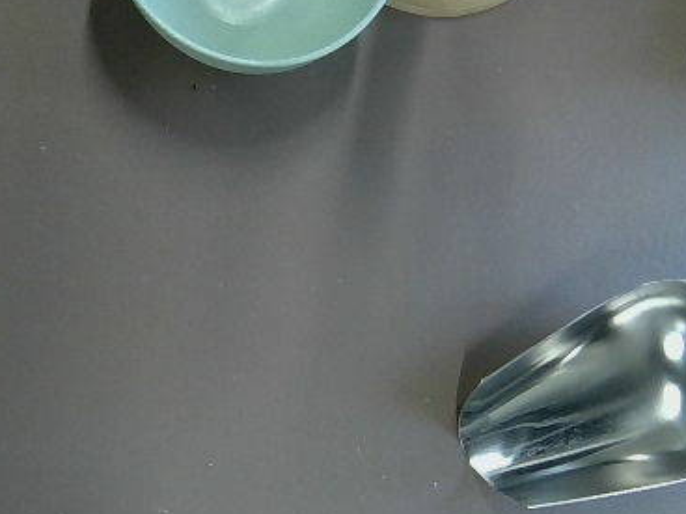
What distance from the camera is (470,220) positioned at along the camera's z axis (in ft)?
1.494

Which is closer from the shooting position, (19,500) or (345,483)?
(19,500)

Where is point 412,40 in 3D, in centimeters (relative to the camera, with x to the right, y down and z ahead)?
(3.5, -11.1, 46.1)

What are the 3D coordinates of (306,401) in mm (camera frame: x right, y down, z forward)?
(-18, 72, 425)

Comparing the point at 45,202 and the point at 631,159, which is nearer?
the point at 45,202

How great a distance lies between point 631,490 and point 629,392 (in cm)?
4.9

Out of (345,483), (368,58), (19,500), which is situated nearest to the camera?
(19,500)

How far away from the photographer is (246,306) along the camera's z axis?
424mm

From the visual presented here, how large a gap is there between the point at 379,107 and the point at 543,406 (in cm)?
17.1

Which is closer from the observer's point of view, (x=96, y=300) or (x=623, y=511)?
(x=96, y=300)

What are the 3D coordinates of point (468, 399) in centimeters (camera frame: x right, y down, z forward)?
(6.2, 7.1, 43.0)

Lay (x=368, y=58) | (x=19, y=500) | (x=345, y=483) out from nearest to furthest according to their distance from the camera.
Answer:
1. (x=19, y=500)
2. (x=345, y=483)
3. (x=368, y=58)

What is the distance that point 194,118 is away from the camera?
0.430 meters

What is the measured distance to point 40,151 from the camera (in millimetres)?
411

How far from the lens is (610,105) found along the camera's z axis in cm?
48.1

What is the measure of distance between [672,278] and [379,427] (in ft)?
0.580

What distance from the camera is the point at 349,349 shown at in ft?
1.420

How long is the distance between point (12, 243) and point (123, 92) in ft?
0.303

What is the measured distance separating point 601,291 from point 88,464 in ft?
0.908

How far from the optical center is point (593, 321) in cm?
43.1

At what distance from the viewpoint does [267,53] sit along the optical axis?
41.8 centimetres

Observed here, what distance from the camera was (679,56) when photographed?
494 mm

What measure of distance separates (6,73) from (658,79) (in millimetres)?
339
